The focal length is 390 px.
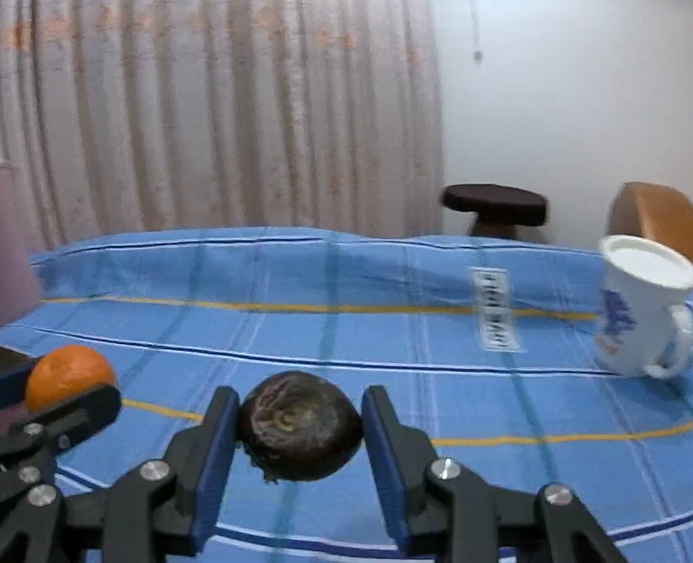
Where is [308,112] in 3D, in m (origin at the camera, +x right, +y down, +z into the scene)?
(-0.144, -0.712, 1.516)

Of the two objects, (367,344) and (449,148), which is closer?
(367,344)

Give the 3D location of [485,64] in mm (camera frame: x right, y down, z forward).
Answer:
(931, -1393, 2097)

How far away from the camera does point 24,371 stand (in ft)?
0.436

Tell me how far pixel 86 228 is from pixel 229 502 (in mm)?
1062

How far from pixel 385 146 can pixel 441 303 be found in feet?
6.088

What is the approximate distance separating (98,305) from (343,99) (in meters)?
1.598

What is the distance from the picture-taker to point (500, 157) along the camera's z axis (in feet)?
7.538

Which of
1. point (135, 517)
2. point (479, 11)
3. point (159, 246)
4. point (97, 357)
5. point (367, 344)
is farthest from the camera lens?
point (479, 11)

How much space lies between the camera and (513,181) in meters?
2.306

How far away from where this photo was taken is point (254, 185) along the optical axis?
1.432 m

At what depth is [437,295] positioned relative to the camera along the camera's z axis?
14.08 inches

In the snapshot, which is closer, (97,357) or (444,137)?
(97,357)

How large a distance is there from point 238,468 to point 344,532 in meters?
0.075

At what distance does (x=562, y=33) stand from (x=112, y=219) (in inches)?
100.43

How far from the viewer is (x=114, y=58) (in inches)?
33.46

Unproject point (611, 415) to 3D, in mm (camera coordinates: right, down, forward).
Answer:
(199, 93, 222)

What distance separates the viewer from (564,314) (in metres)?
0.336

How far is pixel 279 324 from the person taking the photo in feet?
1.161

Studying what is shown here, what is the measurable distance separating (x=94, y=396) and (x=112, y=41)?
1185mm

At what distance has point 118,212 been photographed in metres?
1.015

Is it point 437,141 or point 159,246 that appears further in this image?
point 437,141

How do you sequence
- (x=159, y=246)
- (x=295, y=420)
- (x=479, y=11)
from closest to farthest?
(x=295, y=420), (x=159, y=246), (x=479, y=11)
